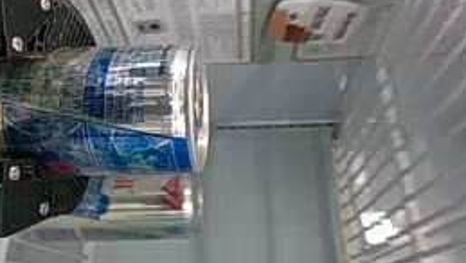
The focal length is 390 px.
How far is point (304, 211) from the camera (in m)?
0.45
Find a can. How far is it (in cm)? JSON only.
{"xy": [103, 108], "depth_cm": 14.9}
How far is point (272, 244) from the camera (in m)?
0.44
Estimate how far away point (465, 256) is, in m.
0.41
